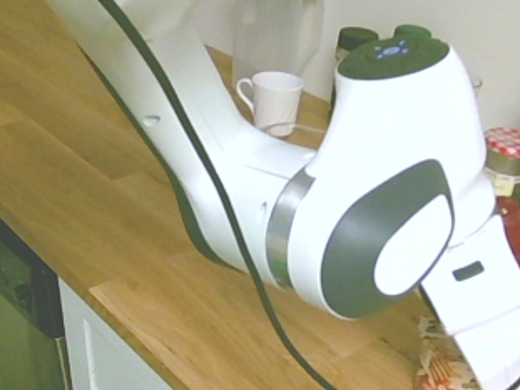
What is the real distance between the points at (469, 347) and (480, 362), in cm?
1.4
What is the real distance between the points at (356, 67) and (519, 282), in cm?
17.8
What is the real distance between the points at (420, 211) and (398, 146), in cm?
4.0
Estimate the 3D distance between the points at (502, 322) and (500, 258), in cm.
4.4
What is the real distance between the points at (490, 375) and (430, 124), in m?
0.187
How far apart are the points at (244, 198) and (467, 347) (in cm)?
18.5
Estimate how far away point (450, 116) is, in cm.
38.8
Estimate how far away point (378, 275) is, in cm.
38.3
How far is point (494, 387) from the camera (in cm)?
47.2
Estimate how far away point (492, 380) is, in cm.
46.7
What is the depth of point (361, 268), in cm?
37.1
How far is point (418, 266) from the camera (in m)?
0.400
